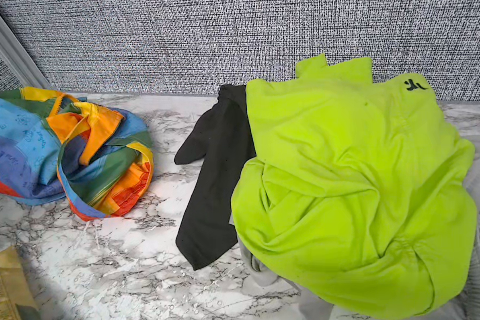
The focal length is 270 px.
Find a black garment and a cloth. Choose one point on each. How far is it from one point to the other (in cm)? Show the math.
Black garment: pixel (218, 140), depth ≈ 40.9 cm
Cloth: pixel (58, 147), depth ≈ 44.2 cm
Offset across the image ≈ 26.8 cm
Depth offset = 44.2 - 40.9 = 3.3 cm
Distance = sqrt(offset across the image^2 + depth offset^2) = sqrt(26.8^2 + 3.3^2) = 27.0 cm
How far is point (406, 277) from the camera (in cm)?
23.5
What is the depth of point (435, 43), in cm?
47.4
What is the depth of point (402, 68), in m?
0.514
